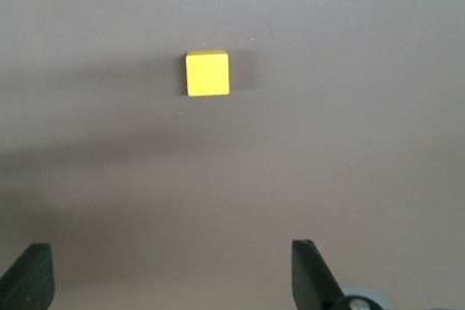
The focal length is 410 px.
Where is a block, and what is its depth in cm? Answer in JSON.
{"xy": [207, 73], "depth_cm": 50.7}
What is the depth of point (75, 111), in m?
0.547
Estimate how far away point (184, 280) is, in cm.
60.0
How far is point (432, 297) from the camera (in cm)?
59.9
